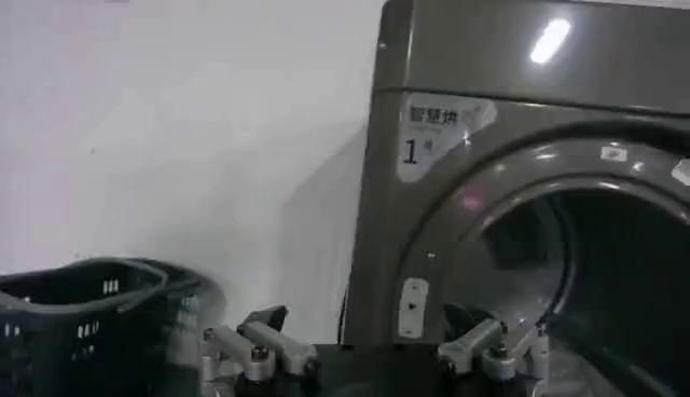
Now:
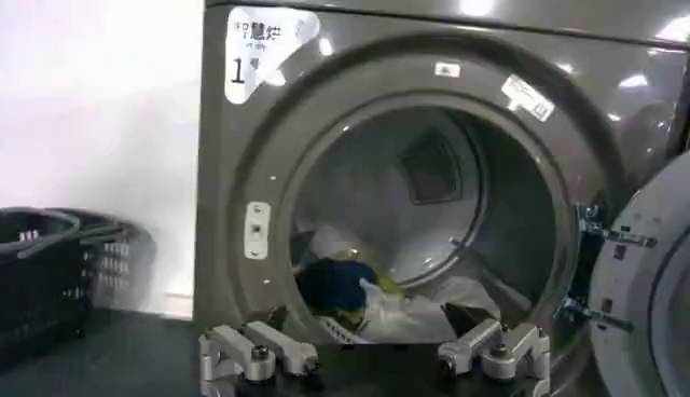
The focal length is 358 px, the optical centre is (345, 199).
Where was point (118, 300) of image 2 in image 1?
[184, 354]
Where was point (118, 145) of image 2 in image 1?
[200, 199]
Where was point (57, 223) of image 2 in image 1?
[137, 275]
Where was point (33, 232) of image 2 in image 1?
[115, 283]
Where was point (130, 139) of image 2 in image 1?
[213, 194]
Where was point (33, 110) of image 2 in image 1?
[128, 164]
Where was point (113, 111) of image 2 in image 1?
[200, 167]
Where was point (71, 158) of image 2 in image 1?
[155, 210]
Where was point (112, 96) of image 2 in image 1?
[200, 153]
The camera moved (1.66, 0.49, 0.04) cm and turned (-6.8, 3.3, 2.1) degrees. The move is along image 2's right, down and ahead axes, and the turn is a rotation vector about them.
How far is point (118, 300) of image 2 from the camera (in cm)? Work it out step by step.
Match in image 1: (184, 354)
Lens distortion: small
With the camera's turn undone = (184, 354) rotated by (6.8, -3.3, -2.1) degrees = (171, 315)
Parallax in x = 171 − 118 = 53 px
Pixels from centre = 171 − 345 = -174 px
Depth = (focal length × move right − pixels from centre × move ahead) ÷ parallax = (358 × 1.66 − (-174) × 0.04) ÷ 53 = (594.28 − (-6.96)) ÷ 53 = 601.24 ÷ 53 = 11.3 cm
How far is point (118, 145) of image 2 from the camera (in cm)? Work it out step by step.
Match in image 1: (200, 199)
Lens distortion: small
With the camera's turn undone = (200, 199) rotated by (6.8, -3.3, -2.1) degrees = (174, 162)
Parallax in x = 174 − 118 = 56 px
Pixels from centre = 174 − 345 = -171 px
Depth = (focal length × move right − pixels from centre × move ahead) ÷ parallax = (358 × 1.66 − (-171) × 0.04) ÷ 56 = (594.28 − (-6.84)) ÷ 56 = 601.12 ÷ 56 = 10.7 cm
